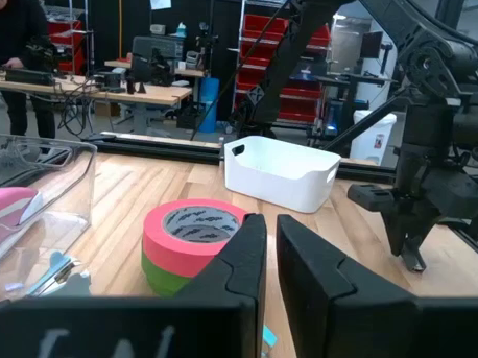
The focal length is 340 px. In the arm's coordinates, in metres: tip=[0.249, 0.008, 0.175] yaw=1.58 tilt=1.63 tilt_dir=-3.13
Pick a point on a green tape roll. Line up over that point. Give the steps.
Green tape roll: at (166, 283)
Spot straight below the gripper: below the image
Gap right in the image ≈ -0.063 m
Gap up in the image ≈ 0.179 m
Image right, in the arm's axes = (cos(yaw), sin(yaw)) = (cos(1.58), sin(1.58)) = (-0.009, 1.000)
Image up, in the arm's axes = (-sin(yaw), cos(yaw)) = (-1.000, -0.009)
Move = gap right * image right + gap up * image up = -0.063 * (-0.009, 1.000) + 0.179 * (-1.000, -0.009) = (-0.178, -0.065) m
Goal = tip + move = (0.249, 0.008) + (-0.178, -0.065) = (0.071, -0.057) m
Distance to move = sqrt((-0.178)^2 + (-0.065)^2) = 0.189 m
Already lined up (within 0.02 m)? 0.189 >= 0.02, so no
